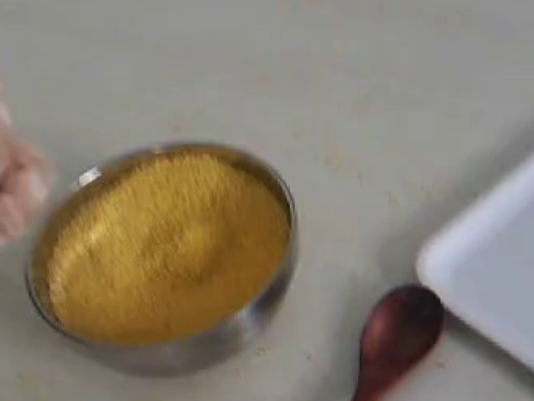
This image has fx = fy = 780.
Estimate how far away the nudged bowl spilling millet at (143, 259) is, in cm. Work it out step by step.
Actual size ≈ 13.0 cm
Endpoints: (54, 318), (264, 182)
Apparent size = √((264 − 54)² + (318 − 182)²) = 250 px
Distance = focal length × actual size / apparent size = 780 × 13.0 / 250 = 40.6 cm
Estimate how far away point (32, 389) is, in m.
0.425
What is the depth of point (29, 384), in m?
0.427
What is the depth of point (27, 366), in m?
0.435
